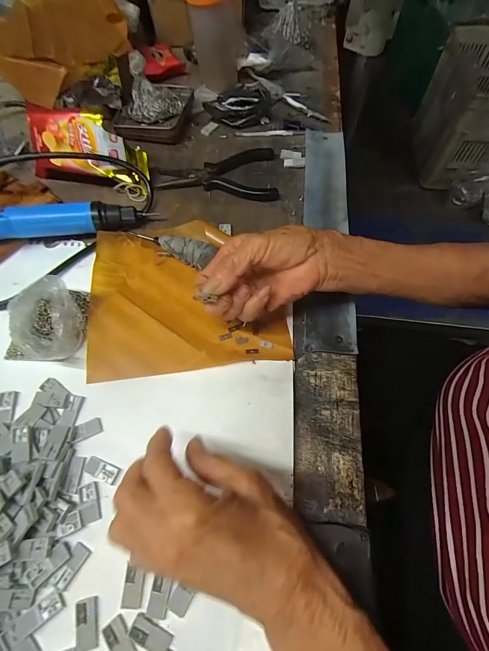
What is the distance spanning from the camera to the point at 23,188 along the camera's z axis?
425 mm

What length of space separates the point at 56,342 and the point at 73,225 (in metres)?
0.147

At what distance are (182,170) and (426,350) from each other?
40.7 centimetres

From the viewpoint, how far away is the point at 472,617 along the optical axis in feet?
0.698

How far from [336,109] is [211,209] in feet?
0.946

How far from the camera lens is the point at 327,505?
250mm

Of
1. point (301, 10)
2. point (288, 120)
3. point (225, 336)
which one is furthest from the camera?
point (301, 10)

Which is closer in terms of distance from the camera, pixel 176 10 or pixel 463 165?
pixel 176 10

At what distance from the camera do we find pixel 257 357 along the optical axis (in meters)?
0.304

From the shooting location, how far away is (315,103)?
0.497 meters

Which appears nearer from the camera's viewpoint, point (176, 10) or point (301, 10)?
point (176, 10)

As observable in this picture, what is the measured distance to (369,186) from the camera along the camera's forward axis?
4.847 ft

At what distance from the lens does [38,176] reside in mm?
438

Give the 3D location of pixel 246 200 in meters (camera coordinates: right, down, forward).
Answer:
(0.002, -0.160, 0.406)

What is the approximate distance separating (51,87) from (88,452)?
49.8 cm

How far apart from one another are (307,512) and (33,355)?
0.878 feet

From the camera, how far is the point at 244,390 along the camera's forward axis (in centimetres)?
28.4

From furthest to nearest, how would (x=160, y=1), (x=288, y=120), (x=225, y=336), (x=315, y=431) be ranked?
1. (x=160, y=1)
2. (x=288, y=120)
3. (x=225, y=336)
4. (x=315, y=431)

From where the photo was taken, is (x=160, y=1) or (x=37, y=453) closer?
(x=37, y=453)

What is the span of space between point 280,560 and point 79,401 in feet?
0.736

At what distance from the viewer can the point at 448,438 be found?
265 mm

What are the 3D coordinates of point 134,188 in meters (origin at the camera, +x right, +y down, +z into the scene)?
(-0.143, -0.178, 0.414)

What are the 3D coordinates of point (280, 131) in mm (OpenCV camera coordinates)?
(53, -287, 471)
